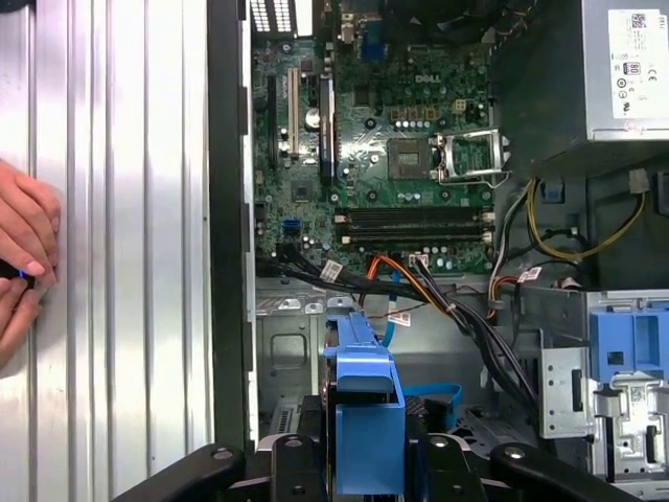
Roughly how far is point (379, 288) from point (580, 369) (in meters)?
0.160

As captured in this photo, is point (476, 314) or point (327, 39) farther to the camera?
point (327, 39)

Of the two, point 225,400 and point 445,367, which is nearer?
point 225,400

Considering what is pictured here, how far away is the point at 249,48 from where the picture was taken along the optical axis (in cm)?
27.4

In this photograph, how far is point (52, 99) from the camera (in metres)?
0.439

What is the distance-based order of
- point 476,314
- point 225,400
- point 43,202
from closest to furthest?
point 225,400 → point 476,314 → point 43,202

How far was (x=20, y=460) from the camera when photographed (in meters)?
0.426

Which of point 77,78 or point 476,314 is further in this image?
point 77,78

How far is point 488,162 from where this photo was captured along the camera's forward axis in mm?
430

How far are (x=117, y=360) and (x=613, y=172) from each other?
0.535 meters

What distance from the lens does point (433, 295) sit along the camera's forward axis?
0.372 meters

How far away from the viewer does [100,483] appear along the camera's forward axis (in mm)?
426

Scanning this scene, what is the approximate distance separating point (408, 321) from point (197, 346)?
220mm

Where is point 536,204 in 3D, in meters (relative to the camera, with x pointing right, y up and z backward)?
(0.219, 0.055, -0.441)

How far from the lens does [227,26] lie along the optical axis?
26.6 cm

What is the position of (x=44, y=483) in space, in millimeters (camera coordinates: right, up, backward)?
(-298, -236, -425)

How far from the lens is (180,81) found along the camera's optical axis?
1.454 feet

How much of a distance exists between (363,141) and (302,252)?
0.130 metres

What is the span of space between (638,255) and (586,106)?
0.165 metres

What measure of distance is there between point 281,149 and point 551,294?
28.0cm

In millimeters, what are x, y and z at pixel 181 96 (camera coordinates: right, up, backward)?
(-162, 170, -443)

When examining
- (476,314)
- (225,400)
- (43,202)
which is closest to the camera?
(225,400)

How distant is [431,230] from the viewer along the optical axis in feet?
1.374
